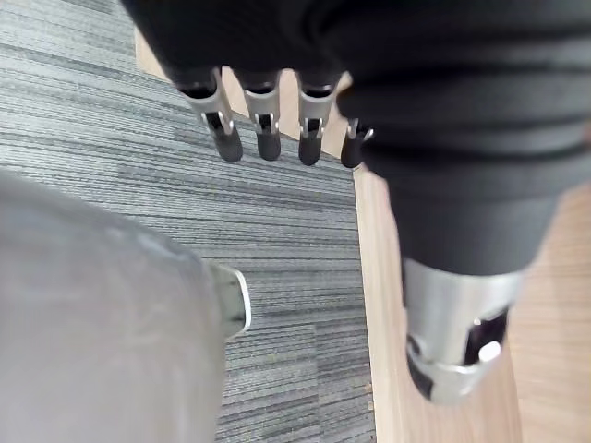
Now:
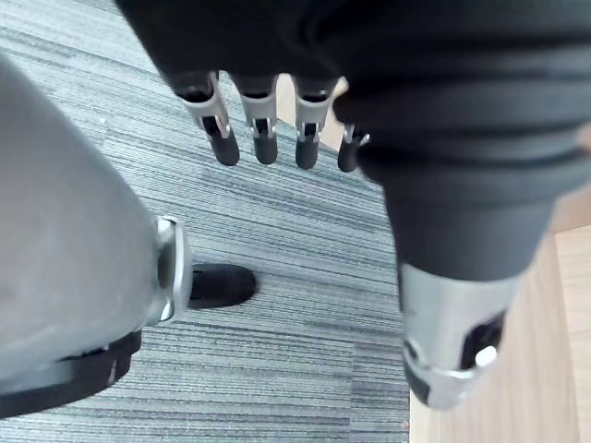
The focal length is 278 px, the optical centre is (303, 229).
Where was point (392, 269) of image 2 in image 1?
[344, 246]
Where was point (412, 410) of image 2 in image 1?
[373, 372]
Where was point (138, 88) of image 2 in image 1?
[13, 70]
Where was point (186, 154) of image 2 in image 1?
[94, 148]
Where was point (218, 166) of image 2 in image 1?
[137, 159]
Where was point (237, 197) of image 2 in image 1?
[167, 193]
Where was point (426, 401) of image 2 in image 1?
on the gripper
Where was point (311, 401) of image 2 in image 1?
[280, 388]
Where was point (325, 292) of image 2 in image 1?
[281, 280]
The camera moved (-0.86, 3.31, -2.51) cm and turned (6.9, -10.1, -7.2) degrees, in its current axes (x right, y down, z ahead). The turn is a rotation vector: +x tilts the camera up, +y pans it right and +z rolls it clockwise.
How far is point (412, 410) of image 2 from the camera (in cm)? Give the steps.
Match in image 1: (373, 372)
Lens distortion: small
With the camera's turn undone = (373, 372) rotated by (-6.9, 10.1, 7.2) degrees = (412, 440)
Disparity in y = 440 - 410 = 30 px
Pixels from centre = 440 - 229 = 211 px
Depth = (focal length * move down - pixels from centre * move ahead) / disparity = (278 * 3.31 - 211 * (-2.51)) / 30 = (920.18 - (-529.61)) / 30 = 1449.79 / 30 = 48.3 cm
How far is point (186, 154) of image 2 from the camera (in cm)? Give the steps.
Match in image 1: (94, 148)
Lens distortion: small
With the camera's turn undone = (94, 148) rotated by (-6.9, 10.1, 7.2) degrees = (175, 170)
Disparity in y = 170 - 154 = 16 px
Pixels from centre = 170 - 229 = -59 px
Depth = (focal length * move down - pixels from centre * move ahead) / disparity = (278 * 3.31 - (-59) * (-2.51)) / 16 = (920.18 - 148.09) / 16 = 772.09 / 16 = 48.3 cm
